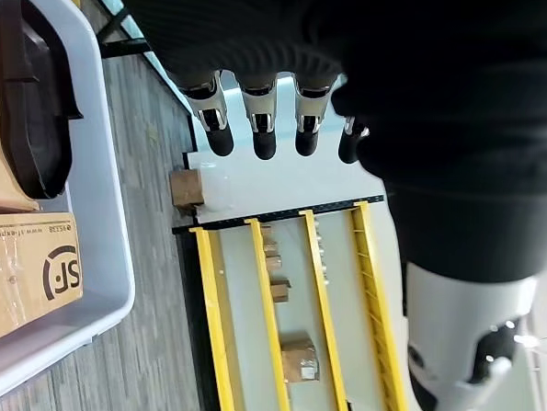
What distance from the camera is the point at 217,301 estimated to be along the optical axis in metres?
1.327

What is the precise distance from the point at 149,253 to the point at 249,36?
3.777 feet

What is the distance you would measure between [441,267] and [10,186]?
0.394 m

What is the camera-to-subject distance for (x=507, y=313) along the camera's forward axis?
0.075 metres

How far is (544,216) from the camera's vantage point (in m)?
0.064

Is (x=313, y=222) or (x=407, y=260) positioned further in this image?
(x=313, y=222)

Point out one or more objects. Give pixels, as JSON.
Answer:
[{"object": "box", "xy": [103, 257]}]

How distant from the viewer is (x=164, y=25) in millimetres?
85

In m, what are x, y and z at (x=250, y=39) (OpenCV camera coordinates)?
(-0.006, -0.046, 0.084)

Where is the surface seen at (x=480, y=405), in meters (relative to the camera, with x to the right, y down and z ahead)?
(0.074, 0.071, 0.097)

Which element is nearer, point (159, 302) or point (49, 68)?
point (49, 68)

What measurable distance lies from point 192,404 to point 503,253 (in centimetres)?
150.6

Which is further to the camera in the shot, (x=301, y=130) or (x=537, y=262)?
(x=301, y=130)

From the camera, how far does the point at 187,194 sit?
54.70 inches

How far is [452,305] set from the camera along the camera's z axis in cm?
8.0

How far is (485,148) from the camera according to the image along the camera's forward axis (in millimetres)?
60

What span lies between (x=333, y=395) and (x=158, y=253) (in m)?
1.166

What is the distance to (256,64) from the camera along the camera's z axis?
95 mm
